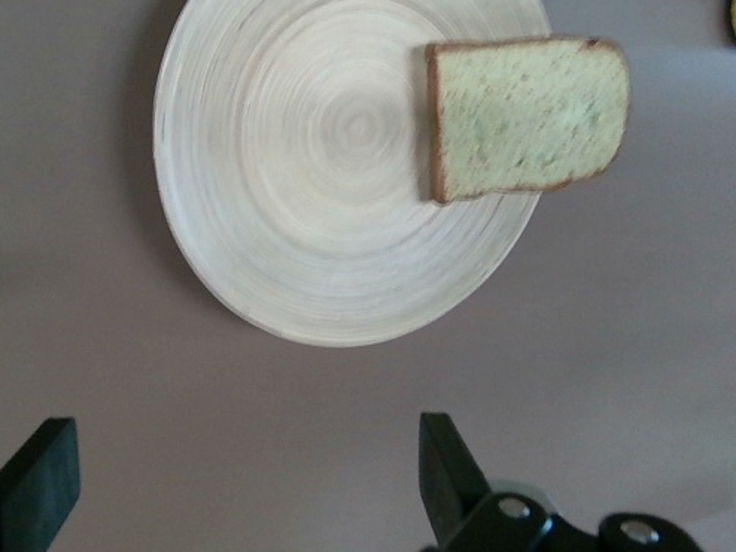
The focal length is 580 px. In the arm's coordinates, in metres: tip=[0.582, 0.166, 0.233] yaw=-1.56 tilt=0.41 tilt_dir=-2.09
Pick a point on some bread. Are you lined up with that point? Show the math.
Bread: at (529, 112)
Where the gripper would land: (142, 204)
Offset right in the picture ≈ 0.271 m
Offset up in the picture ≈ 0.050 m
Picture right, in the arm's axes = (cos(yaw), sin(yaw)) = (cos(-1.56), sin(-1.56)) = (0.011, -1.000)
Picture up, in the arm's axes = (-sin(yaw), cos(yaw)) = (1.000, 0.011)
Move = offset right × picture right + offset up × picture up = 0.271 × (0.011, -1.000) + 0.050 × (1.000, 0.011) = (0.053, -0.270) m
Target = tip + move = (0.582, 0.166) + (0.053, -0.270) = (0.635, -0.104) m
Length of the move = √(0.053² + (-0.270)²) = 0.275 m
Lined up (within 0.02 m)? 0.275 ≥ 0.02, so no
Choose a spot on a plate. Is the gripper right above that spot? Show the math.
Plate: at (291, 115)
Where the gripper would land: (142, 204)
Offset right in the picture ≈ 0.103 m
Offset up in the picture ≈ 0.054 m
Picture right, in the arm's axes = (cos(yaw), sin(yaw)) = (cos(-1.56), sin(-1.56)) = (0.011, -1.000)
Picture up, in the arm's axes = (-sin(yaw), cos(yaw)) = (1.000, 0.011)
Move = offset right × picture right + offset up × picture up = 0.103 × (0.011, -1.000) + 0.054 × (1.000, 0.011) = (0.055, -0.102) m
Target = tip + move = (0.582, 0.166) + (0.055, -0.102) = (0.637, 0.064) m
Length of the move = √(0.055² + (-0.102)²) = 0.116 m
Lined up (within 0.02 m)? 0.116 ≥ 0.02, so no
